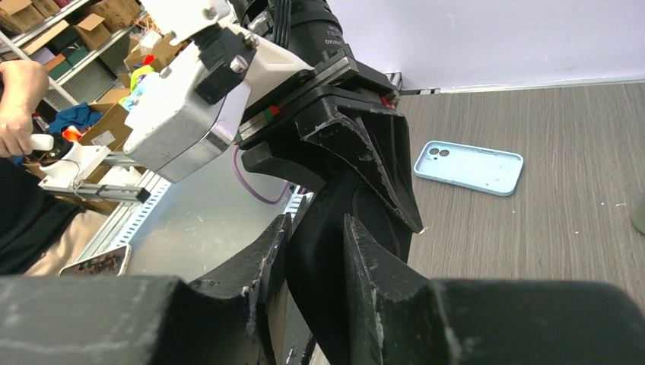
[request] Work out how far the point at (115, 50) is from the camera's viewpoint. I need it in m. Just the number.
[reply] 3.207
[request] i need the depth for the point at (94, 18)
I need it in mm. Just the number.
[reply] 2931
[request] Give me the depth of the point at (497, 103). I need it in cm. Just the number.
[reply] 59.0
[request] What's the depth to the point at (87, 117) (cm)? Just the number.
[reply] 231.9
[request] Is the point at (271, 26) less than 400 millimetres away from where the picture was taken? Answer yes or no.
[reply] yes
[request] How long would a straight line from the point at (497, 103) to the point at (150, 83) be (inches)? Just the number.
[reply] 24.0
